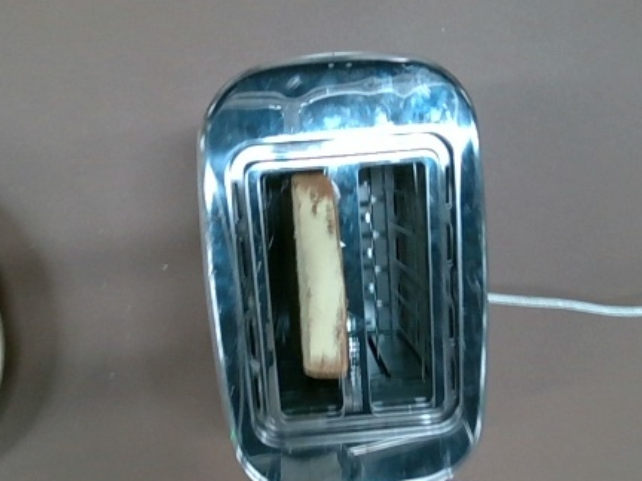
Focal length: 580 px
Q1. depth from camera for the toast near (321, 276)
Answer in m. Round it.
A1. 0.28 meters

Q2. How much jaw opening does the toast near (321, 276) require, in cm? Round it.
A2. 2 centimeters

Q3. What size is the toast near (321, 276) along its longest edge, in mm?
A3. 107 millimeters

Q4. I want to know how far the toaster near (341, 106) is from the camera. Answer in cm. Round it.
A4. 29 centimeters

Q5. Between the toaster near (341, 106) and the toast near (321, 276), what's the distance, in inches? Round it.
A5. 4 inches

